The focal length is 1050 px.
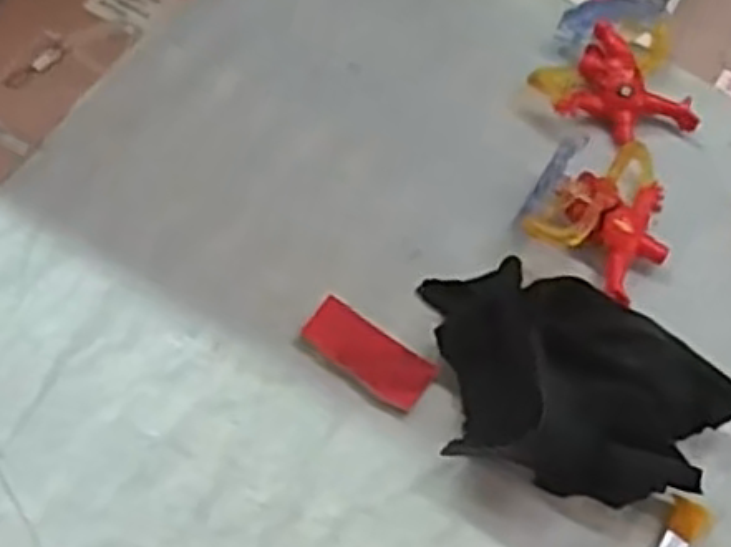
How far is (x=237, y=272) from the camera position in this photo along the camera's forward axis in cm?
35.3

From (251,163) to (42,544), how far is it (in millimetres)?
145

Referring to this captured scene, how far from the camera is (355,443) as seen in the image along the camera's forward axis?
32.7cm

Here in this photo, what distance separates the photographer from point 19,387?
0.33 metres

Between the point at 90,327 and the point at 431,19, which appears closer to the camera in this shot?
the point at 90,327

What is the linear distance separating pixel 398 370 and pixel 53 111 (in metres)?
0.15

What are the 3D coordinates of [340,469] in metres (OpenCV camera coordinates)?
(-0.008, 0.061, 0.323)

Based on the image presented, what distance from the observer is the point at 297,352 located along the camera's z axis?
340 mm

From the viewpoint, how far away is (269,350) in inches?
13.40

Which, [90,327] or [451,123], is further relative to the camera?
[451,123]

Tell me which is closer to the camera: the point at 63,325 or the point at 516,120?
the point at 63,325

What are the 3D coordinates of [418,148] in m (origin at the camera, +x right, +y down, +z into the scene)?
(0.019, -0.044, 0.377)

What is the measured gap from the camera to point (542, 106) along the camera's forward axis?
1.257ft

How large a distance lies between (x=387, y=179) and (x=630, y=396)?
118 mm

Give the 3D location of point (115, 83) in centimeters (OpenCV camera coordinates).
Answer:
(-8.9, -6.7, 38.2)

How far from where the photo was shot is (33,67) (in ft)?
1.27

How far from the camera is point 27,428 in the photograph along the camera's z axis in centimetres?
32.4

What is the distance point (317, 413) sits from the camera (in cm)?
33.1

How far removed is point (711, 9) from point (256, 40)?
0.574ft

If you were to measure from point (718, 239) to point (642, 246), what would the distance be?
3.2 centimetres

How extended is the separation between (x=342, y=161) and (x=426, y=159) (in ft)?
0.10
